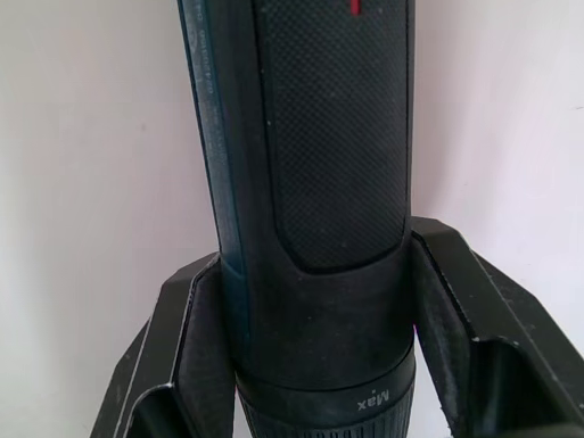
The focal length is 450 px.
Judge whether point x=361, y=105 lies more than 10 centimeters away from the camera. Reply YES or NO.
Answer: NO
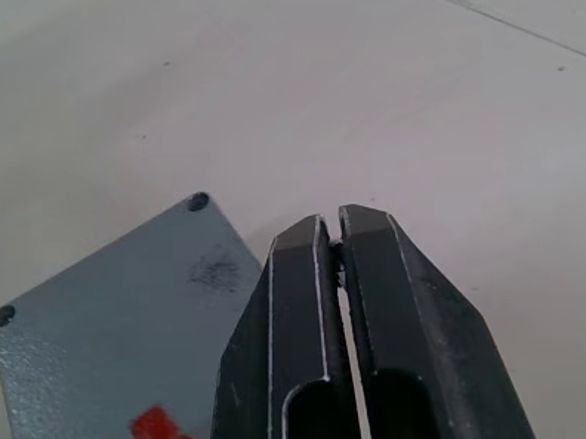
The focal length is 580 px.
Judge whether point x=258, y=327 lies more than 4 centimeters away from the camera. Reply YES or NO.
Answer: YES
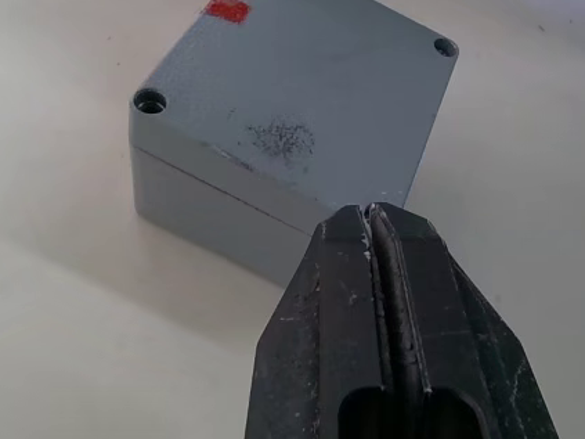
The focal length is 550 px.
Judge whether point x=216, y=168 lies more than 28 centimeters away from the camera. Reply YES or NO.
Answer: NO
